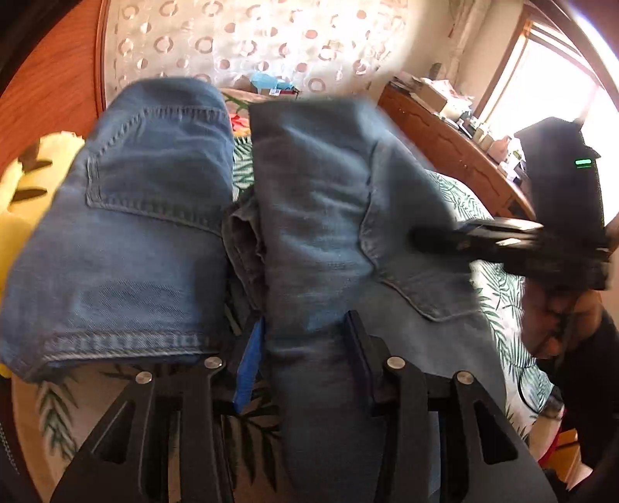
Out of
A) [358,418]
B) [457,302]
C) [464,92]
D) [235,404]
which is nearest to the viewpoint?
[235,404]

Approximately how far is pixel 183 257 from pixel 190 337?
41 millimetres

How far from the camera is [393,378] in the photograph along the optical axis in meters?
0.070

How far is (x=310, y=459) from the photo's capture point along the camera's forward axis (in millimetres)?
77

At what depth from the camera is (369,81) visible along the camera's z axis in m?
1.621

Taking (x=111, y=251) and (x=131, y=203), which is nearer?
(x=111, y=251)

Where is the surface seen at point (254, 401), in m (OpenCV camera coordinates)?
(-0.028, 0.082, 0.119)

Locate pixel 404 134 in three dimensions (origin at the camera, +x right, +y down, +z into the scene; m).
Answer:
(0.830, -1.025, 1.638)

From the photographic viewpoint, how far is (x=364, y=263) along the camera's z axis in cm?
13.6

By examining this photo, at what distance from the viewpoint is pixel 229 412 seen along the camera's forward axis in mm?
64

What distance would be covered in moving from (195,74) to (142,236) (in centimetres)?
196.2

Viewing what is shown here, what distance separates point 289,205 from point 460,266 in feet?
0.418

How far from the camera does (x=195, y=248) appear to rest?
11.9cm

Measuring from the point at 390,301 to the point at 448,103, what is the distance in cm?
191.8

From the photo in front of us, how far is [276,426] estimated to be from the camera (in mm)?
113

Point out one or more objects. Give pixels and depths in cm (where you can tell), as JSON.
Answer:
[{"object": "white circle-patterned curtain", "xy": [271, 43]}, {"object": "blue denim jeans", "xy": [317, 217], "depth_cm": 12.3}, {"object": "sunlit window", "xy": [542, 85]}, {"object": "cluttered wooden sideboard", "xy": [445, 132], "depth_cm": 128.4}, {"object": "yellow plush toy", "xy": [23, 201]}]

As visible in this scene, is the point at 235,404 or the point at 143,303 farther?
the point at 143,303

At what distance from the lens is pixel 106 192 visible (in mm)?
105
